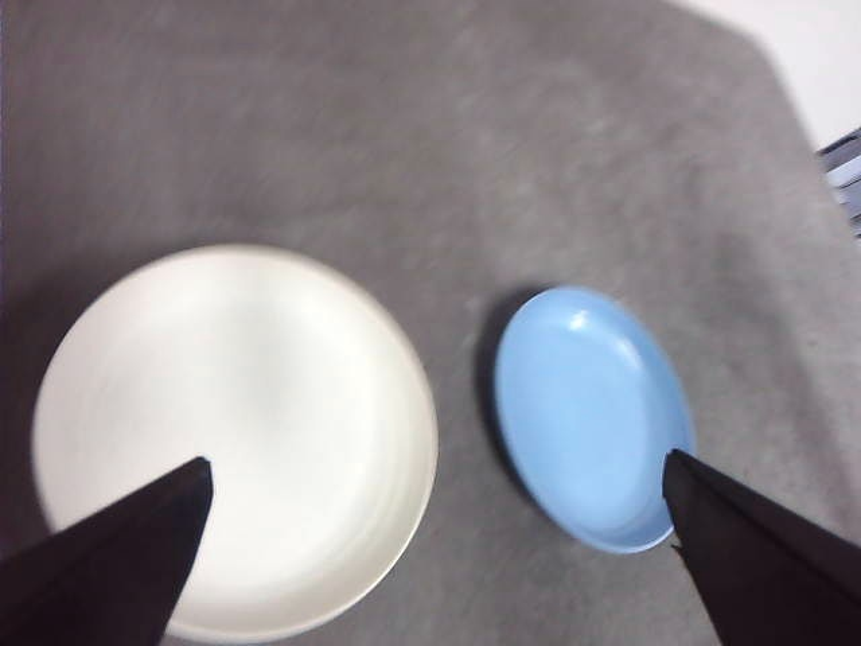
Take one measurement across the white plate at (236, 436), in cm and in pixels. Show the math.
True size ≈ 20.0 cm
Edge pixels: (93, 305), (387, 572)
Size in pixels = √((387 − 93)² + (572 − 305)²) = 397 px
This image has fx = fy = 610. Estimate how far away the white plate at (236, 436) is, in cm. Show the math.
Distance from the camera = focal length × true size ÷ size in pixels = 610 × 20.0 ÷ 397 = 30.7 cm
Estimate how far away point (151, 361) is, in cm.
32.3
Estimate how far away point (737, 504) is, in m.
0.10
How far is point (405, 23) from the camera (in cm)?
54.0
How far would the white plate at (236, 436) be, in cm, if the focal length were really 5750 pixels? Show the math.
Distance from the camera = focal length × true size ÷ size in pixels = 5750 × 20.0 ÷ 397 = 289.7 cm
